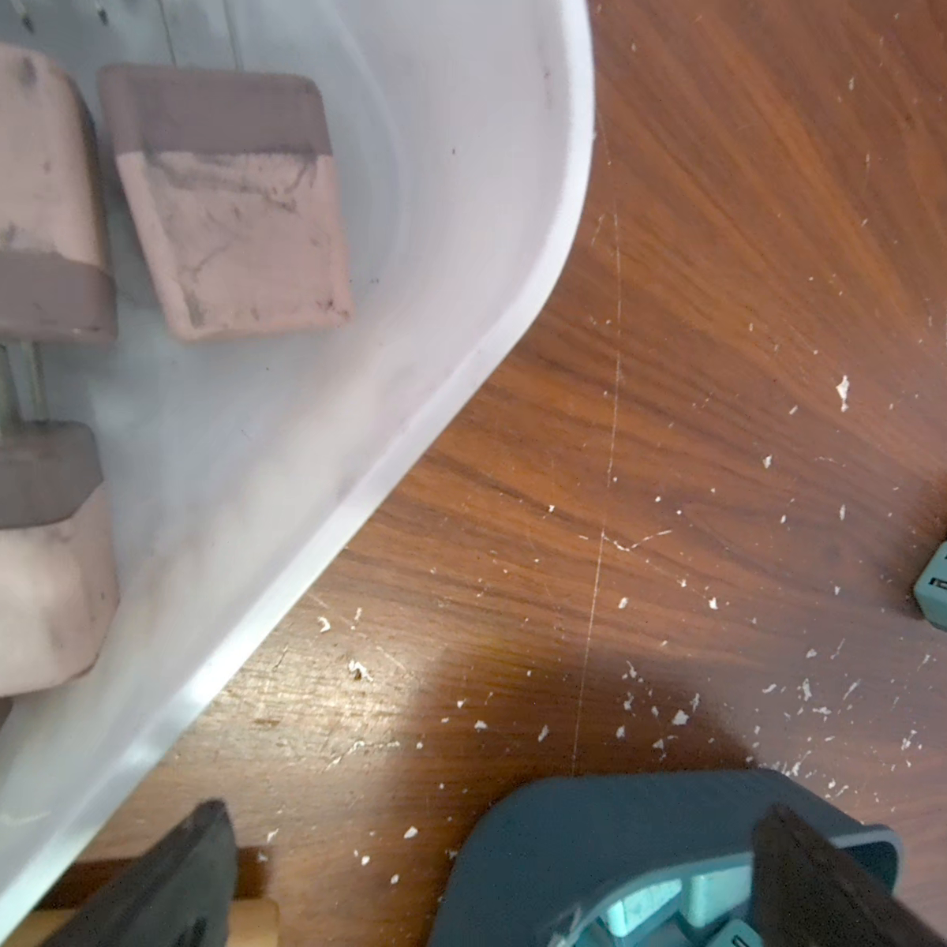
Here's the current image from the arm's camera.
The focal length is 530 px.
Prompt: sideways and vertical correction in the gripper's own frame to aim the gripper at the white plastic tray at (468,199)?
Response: It's 0.2 inches left and 3.6 inches up in the gripper's frame.

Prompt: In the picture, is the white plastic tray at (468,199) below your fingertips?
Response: No.

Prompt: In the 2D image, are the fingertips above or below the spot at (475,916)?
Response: The fingertips appear above the spot at (475,916) in the 2D image.

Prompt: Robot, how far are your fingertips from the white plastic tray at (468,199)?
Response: It's 4.8 inches.

